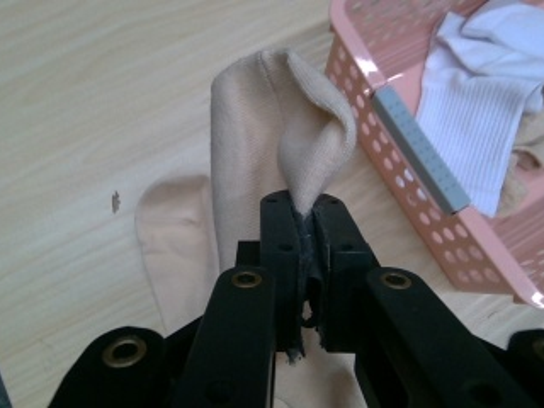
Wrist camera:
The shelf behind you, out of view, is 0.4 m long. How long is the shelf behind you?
0.4 m
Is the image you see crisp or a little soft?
A little soft
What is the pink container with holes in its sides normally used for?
It is normally used for storing and organising small items.
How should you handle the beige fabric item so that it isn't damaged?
Grip it gently and avoid stretching it
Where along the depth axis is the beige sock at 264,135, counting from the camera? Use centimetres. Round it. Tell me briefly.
13 cm or so.
